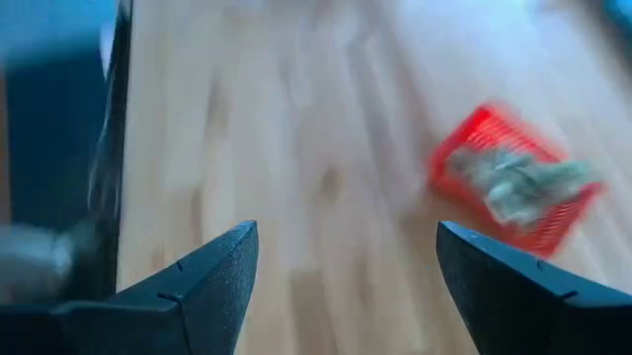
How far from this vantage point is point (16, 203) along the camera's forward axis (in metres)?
0.345

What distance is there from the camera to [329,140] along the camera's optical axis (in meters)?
0.385

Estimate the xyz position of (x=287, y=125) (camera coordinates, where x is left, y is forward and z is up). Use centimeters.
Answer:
(4.0, 38.9, 6.5)

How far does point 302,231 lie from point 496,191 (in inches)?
8.28

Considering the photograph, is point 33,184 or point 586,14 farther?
point 586,14

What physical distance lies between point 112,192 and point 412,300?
0.347m

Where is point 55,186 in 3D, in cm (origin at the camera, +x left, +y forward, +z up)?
(29.6, 35.3, -0.9)

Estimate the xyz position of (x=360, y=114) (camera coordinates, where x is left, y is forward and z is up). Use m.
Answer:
(-0.050, 0.398, 0.080)

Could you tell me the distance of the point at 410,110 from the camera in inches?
15.85

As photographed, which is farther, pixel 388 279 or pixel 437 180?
pixel 437 180

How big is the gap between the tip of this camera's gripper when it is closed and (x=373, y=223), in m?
0.253

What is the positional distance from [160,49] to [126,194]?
0.198 meters

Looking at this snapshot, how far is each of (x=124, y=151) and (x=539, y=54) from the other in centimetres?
55.5

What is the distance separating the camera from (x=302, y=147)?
0.380m

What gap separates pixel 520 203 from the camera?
33.0cm

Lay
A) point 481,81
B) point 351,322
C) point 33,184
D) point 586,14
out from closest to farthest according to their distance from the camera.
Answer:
point 351,322, point 33,184, point 481,81, point 586,14

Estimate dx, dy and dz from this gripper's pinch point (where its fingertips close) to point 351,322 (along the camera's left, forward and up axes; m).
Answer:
(-0.020, 0.213, -0.127)

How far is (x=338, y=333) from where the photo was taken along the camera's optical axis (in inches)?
12.55

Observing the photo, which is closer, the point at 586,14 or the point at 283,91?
the point at 283,91

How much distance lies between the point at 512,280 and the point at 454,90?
15.52 inches

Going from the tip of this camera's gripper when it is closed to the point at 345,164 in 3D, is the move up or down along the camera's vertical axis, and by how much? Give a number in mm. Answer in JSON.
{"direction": "up", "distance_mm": 36}

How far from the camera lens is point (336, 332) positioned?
0.319m

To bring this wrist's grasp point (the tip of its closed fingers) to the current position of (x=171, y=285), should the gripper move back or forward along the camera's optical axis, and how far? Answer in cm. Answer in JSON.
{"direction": "back", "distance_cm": 4.6}

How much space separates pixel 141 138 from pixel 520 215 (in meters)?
0.429

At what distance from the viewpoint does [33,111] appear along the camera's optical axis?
380mm

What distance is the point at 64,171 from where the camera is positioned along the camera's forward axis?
35.9cm

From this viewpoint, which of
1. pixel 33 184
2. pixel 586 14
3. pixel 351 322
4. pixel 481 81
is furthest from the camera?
pixel 586 14
